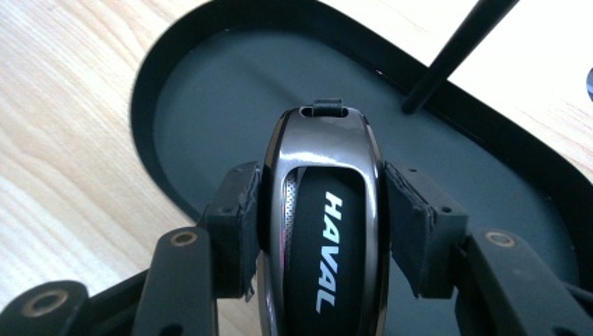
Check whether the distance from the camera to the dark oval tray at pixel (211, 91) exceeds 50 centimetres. No
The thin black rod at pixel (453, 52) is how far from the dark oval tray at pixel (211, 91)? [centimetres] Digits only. 14.9
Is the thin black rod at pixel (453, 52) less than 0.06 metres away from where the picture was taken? No
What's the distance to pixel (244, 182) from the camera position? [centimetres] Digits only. 8.5
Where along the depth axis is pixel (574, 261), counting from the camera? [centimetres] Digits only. 18.2
